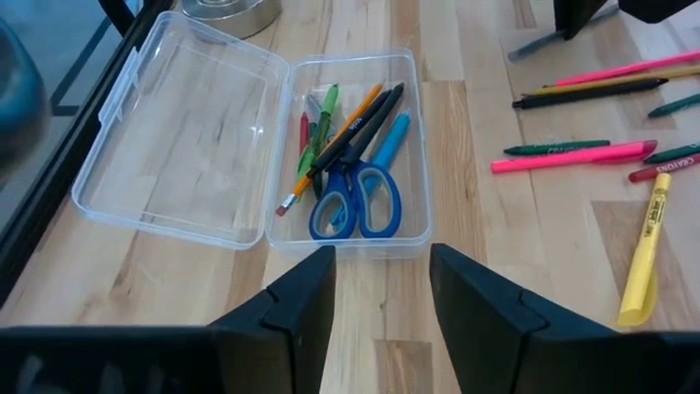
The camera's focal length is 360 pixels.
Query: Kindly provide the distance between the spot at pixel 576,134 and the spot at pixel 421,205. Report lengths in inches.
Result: 6.3 in.
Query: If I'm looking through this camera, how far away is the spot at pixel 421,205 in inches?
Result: 11.9 in.
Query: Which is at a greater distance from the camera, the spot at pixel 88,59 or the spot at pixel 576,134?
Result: The spot at pixel 88,59.
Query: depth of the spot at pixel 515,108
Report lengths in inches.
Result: 13.5 in.
